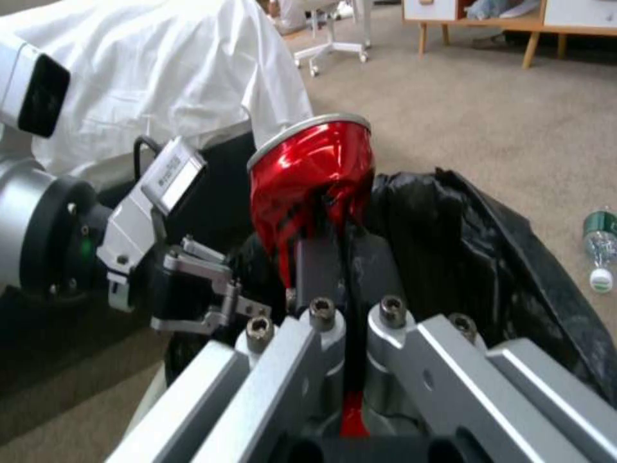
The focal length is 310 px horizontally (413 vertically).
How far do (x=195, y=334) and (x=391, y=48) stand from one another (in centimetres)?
255.3

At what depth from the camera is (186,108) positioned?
58.3 cm

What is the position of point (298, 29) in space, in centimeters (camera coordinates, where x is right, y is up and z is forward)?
(-12.2, 200.8, 410.6)

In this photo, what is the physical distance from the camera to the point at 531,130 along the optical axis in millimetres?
1115

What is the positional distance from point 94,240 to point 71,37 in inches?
18.39

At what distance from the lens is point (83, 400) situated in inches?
28.11

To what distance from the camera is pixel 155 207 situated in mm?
231

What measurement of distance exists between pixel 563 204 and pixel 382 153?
59.7 cm

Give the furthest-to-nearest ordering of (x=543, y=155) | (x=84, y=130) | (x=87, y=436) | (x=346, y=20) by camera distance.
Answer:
(x=346, y=20) → (x=543, y=155) → (x=87, y=436) → (x=84, y=130)

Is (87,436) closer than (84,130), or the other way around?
(84,130)

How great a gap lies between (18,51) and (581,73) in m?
1.825

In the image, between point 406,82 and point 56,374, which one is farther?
point 406,82

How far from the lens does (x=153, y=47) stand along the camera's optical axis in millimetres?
556

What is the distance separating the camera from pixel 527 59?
4.985ft

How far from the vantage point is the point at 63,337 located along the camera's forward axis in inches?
34.55

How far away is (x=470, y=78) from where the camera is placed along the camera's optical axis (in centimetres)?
160.1

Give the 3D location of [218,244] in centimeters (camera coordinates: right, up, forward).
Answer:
(-20.1, -1.8, 70.7)

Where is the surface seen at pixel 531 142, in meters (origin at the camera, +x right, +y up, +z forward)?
(0.761, 0.233, 1.062)

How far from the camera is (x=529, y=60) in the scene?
4.973 feet

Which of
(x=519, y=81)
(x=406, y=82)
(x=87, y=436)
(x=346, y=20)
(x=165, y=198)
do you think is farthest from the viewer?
(x=346, y=20)

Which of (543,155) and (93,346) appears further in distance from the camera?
(543,155)

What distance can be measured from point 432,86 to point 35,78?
5.714ft

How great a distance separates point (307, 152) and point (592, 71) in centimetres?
180.3
